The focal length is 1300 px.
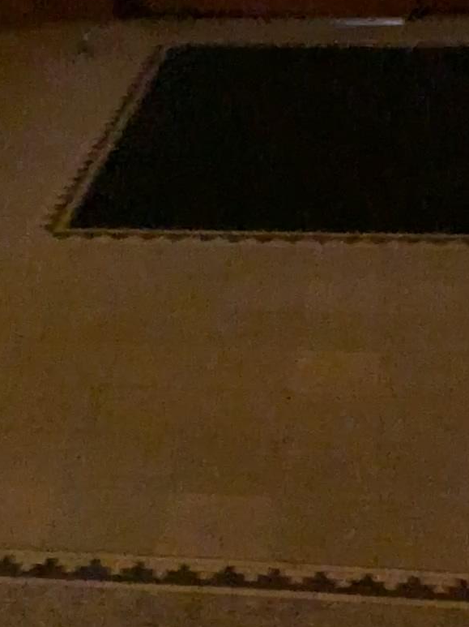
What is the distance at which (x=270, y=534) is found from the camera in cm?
233

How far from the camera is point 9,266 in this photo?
3420 mm

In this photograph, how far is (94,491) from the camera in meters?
2.46

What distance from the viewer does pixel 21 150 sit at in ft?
13.9

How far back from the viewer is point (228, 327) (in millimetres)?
3073

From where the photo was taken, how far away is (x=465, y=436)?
2606 mm

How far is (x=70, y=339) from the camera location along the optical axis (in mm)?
3033
